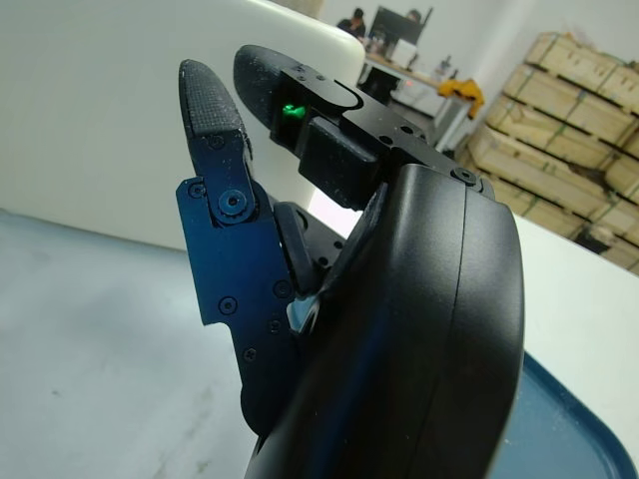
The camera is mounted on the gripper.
<question>What is the distance between the camera and the spot at pixel (x=143, y=138), in cm? A rough figure will do. Write numbers in words.</question>
<answer>eighteen centimetres</answer>
<question>If I drew a straight line from the spot at pixel (x=63, y=94) to the spot at pixel (x=197, y=258), how long would it be, in cm? A rough figure will do. Write numbers in words.</question>
<answer>sixteen centimetres</answer>
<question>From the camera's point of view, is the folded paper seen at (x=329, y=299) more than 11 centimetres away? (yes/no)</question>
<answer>folded paper not found</answer>
<question>i need the depth for the white wall seen at (x=90, y=109)
Give it in cm. A rough figure will do. Write numbers in words.</question>
<answer>seventeen centimetres</answer>
